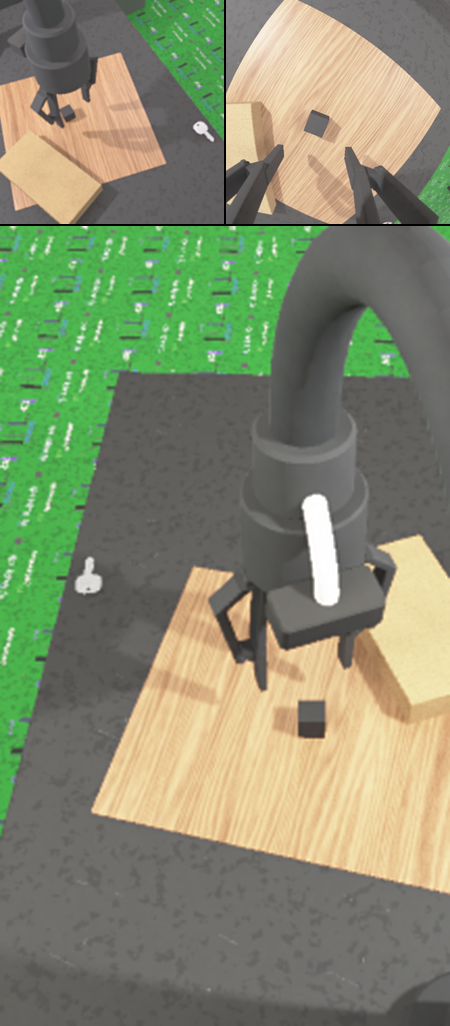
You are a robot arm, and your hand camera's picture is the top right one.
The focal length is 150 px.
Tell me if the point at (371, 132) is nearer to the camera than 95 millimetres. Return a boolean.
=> false
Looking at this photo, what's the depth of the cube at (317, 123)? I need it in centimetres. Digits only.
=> 15.1
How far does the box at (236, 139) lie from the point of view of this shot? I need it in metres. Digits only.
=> 0.142
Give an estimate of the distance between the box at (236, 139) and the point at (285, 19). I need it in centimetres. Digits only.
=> 15.9
